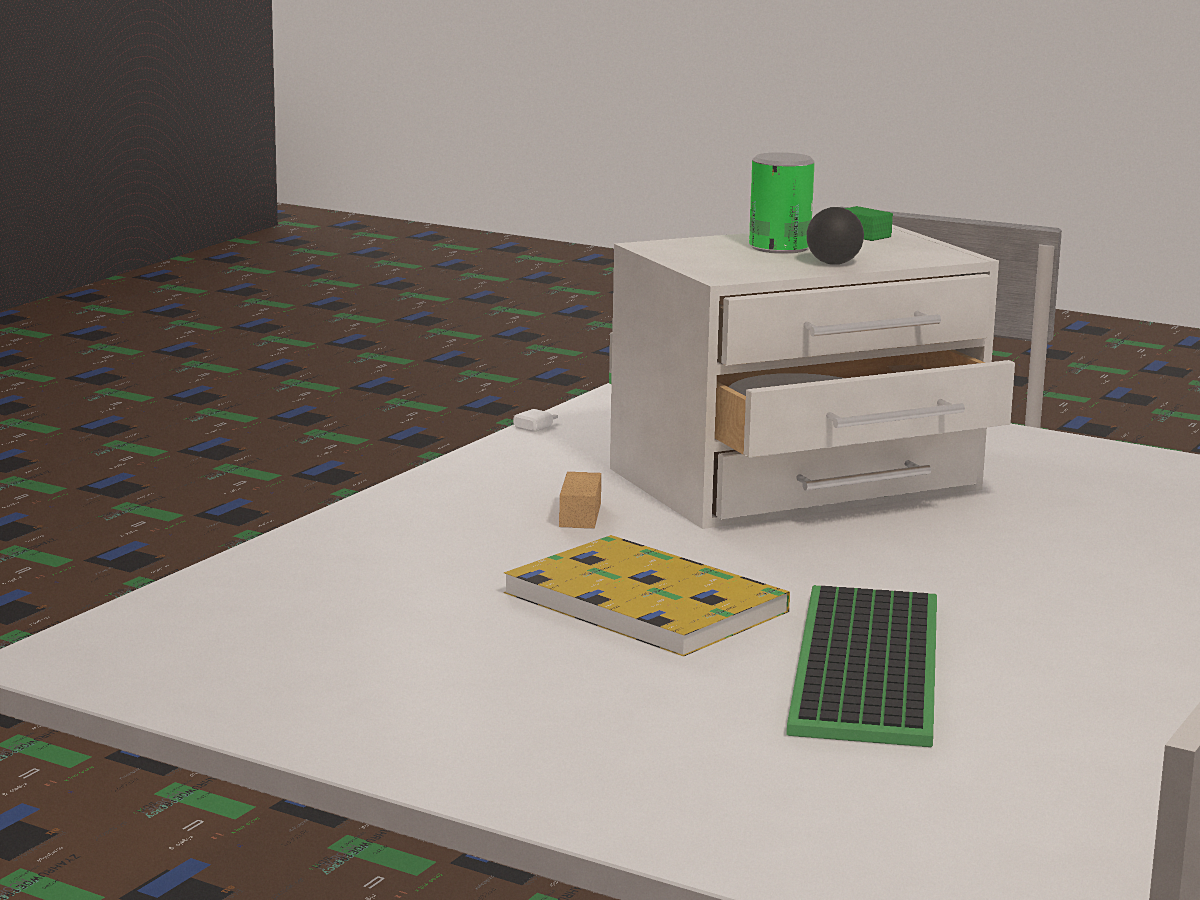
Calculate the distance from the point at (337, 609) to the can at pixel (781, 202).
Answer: 2.4 ft
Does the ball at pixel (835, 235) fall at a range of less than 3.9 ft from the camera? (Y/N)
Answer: N
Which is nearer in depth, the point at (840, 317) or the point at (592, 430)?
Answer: The point at (840, 317)
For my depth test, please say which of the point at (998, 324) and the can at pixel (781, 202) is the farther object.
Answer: The point at (998, 324)
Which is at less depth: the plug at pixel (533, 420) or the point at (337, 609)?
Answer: The point at (337, 609)
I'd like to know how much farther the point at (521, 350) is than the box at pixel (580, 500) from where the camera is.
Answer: 12.8 ft
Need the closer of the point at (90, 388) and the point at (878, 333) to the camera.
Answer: The point at (878, 333)
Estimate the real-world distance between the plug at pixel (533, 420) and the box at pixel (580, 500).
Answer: 1.3 ft
